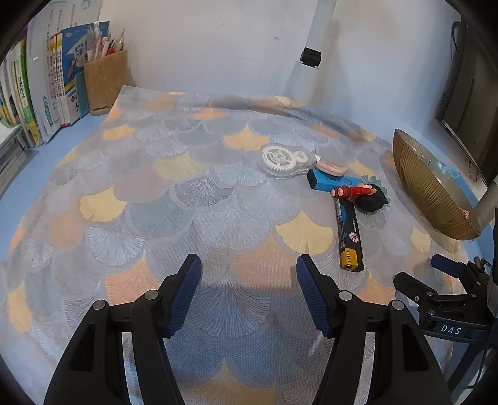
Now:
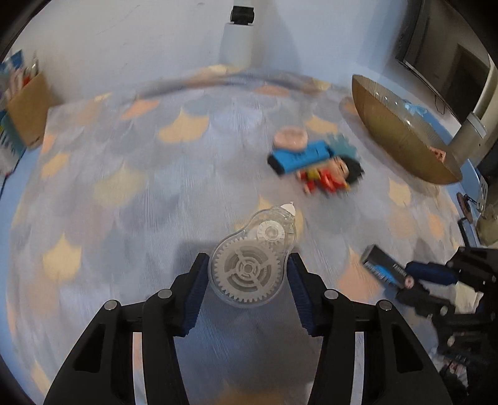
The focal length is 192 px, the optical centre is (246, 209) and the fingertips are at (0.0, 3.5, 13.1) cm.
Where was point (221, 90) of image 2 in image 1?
[283, 119]
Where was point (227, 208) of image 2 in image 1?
[272, 210]
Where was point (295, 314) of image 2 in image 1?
[309, 316]
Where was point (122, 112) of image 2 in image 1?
[193, 112]
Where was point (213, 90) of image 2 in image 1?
[276, 117]
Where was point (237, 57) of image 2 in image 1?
[300, 94]
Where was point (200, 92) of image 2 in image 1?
[264, 115]
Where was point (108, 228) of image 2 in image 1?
[161, 194]
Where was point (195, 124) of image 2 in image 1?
[257, 139]
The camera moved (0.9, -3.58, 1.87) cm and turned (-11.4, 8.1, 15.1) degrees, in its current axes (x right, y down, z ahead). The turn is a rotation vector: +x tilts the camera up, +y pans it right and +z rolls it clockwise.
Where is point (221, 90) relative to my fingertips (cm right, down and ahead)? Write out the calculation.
Match in image 1: (283, 119)
Lens distortion: too large to triangulate
Depth by eye ≈ 22.3 cm
Right of the camera ≈ -3.4 cm
Down from the camera ≈ -16.0 cm
From the fingertips = (right, down, depth) - fingertips = (-3.4, -16.0, 22.3) - (0.0, 3.5, 13.1) = (-3.4, -19.5, 9.2) cm
If I closed now, would that point be between the fingertips? no
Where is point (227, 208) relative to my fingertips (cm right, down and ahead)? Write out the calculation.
Match in image 1: (272, 210)
Lens distortion: small
Without the rotation = (272, 210) rotated by (11.4, -8.1, -15.1) degrees = (239, 168)
Parallax in y = 168 - 208 = -40 px
Pixels from centre = 168 - 209 = -41 px
Depth = (focal length * move down - pixels from centre * move ahead) / parallax = (192 * (-3.58) - (-41) * 1.87) / (-40) = (-687.36 - (-76.67)) / (-40) = -610.69 / (-40) = 15.3 cm
Right of the camera = (x - centre x) * depth / focal length = (227 - 246) * 15.3 / 192 = -1.5 cm
Down from the camera = (y - centre y) * depth / focal length = (208 - 209) * 15.3 / 192 = -0.1 cm
From the fingertips = (right, down, depth) - fingertips = (-1.5, -0.1, 15.3) - (0.0, 3.5, 13.1) = (-1.5, -3.6, 2.2) cm
If I closed now, would that point be between the fingertips? no
